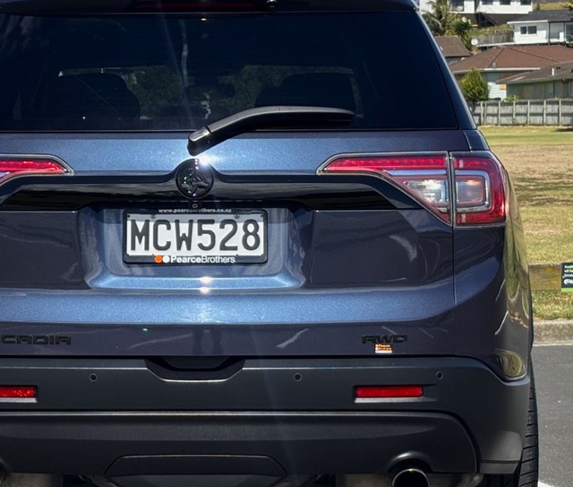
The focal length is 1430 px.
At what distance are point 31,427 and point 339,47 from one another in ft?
4.87

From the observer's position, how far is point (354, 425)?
410 centimetres

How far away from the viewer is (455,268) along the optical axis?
4.18m

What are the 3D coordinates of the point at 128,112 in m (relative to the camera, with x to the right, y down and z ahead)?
(-0.47, -0.39, 4.21)

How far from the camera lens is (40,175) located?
4078 millimetres

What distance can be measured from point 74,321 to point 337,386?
0.77 metres

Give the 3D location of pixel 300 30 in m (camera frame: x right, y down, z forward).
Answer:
(0.04, -0.66, 4.43)

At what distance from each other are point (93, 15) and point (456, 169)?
3.98 feet

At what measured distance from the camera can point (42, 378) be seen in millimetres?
4026

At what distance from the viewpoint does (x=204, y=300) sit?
4.04m

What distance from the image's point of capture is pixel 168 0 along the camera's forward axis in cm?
441

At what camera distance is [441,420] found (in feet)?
13.7

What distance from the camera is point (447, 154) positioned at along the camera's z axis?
4.21 meters

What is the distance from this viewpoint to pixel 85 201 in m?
4.09

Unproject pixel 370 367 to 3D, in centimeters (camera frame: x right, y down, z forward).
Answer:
(24, 35, 407)

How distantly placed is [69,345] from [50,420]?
226mm

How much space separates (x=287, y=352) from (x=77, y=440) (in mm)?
655

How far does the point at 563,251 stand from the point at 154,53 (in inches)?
520
